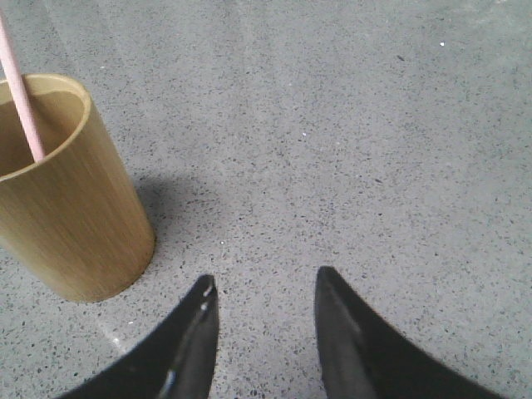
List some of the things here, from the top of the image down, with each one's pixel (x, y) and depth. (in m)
pink straw: [37, 145]; 0.236 m
brown cup: [74, 217]; 0.215 m

